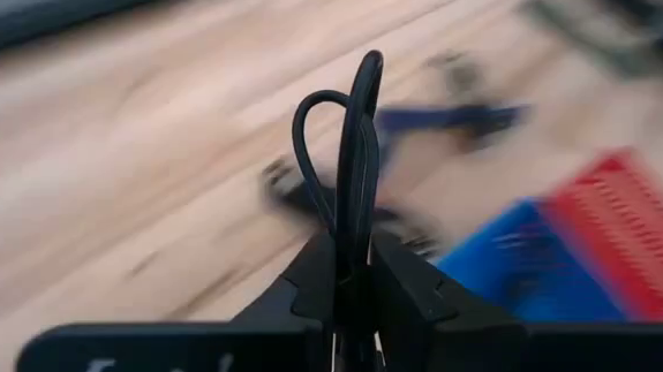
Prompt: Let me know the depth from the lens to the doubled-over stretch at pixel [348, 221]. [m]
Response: About 0.099 m.

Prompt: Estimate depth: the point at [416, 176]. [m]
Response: About 0.335 m.

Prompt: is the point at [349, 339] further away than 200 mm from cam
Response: No.

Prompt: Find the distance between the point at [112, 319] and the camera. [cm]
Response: About 23.2 cm.

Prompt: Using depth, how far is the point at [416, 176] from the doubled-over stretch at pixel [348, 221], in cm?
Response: About 24.7 cm.

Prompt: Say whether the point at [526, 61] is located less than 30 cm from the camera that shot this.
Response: No.

